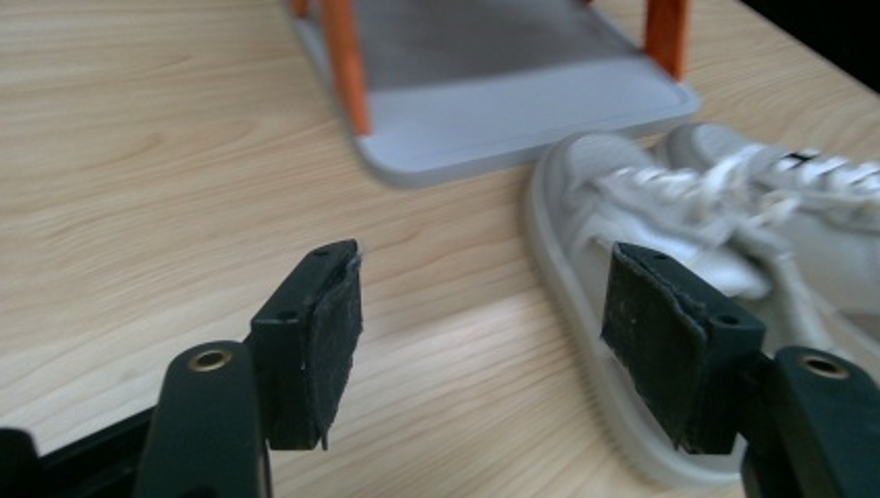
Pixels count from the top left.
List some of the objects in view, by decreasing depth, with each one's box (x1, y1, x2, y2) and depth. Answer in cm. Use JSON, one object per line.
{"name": "white sneaker", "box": [656, 122, 880, 359], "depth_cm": 19.2}
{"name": "white sneaker", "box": [527, 133, 832, 486], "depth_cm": 18.3}

